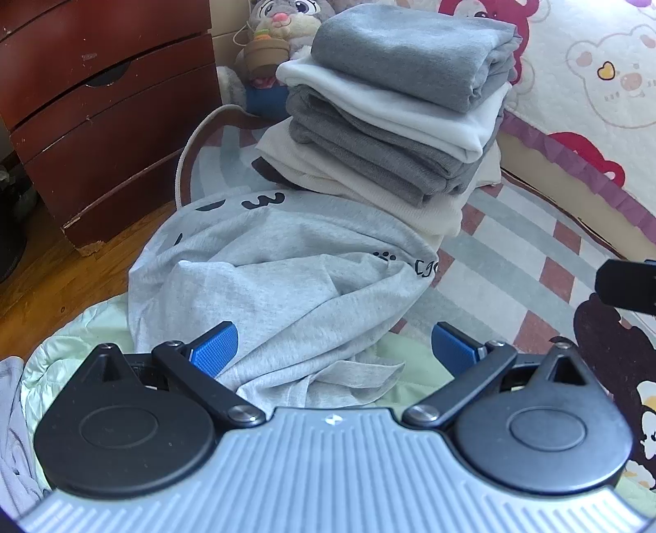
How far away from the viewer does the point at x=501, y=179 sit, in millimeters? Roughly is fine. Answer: 563 mm.
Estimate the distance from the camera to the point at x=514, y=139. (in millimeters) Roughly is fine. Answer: 522 mm.
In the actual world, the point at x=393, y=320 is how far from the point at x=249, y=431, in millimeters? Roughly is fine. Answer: 259 mm.
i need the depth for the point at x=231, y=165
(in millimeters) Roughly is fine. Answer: 506 mm.
